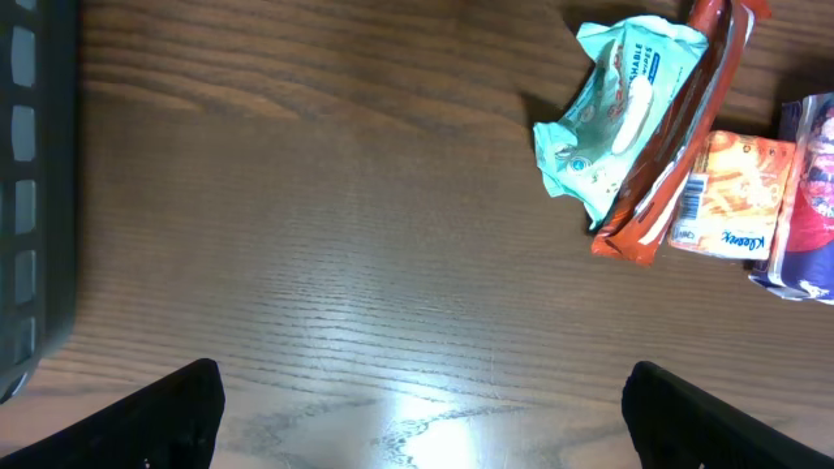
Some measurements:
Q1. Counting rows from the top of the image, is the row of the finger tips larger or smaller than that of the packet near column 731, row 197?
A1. The row number is larger for the finger tips.

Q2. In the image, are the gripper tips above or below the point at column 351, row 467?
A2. The gripper tips appear above the point at column 351, row 467 in the image.

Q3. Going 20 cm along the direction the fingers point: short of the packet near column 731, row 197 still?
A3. no

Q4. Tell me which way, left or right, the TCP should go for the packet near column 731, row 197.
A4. Right, I think.

